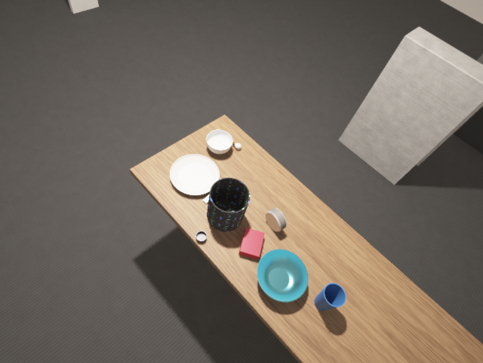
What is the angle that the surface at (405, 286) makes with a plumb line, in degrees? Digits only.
90

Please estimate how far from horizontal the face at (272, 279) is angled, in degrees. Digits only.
1

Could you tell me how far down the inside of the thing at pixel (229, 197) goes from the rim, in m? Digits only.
0.148

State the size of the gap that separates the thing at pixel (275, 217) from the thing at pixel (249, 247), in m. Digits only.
0.044

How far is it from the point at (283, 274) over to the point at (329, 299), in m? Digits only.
0.168

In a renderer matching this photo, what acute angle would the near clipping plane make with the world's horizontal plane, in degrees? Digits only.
34

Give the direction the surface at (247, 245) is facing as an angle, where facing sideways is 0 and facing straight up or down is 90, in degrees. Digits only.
90

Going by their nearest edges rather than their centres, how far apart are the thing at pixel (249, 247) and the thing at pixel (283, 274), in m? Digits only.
0.016

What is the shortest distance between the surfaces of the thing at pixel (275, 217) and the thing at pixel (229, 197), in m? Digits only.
0.080

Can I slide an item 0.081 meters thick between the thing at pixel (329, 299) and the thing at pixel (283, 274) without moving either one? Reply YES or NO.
NO

